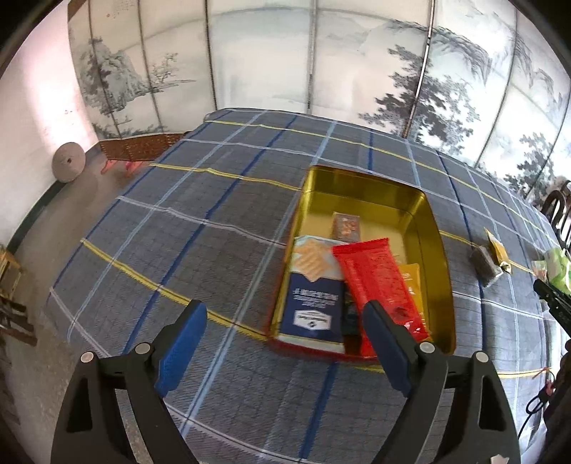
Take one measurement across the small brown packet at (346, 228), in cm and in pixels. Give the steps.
Physical size ≈ 3.5 cm
Edge pixels: (331, 227), (360, 229)
Size in the image = sqrt((360 - 331)^2 + (229 - 227)^2) = 29 px
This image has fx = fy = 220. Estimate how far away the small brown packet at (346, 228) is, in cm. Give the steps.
Distance from the camera = focal length * physical size / size in the image = 220 * 3.5 / 29 = 26.6 cm
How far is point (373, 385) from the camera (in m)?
0.166
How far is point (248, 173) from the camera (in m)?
0.357
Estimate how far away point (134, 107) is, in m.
1.044
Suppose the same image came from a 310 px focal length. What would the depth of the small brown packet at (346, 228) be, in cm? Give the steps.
Distance from the camera = focal length * physical size / size in the image = 310 * 3.5 / 29 = 37.4 cm
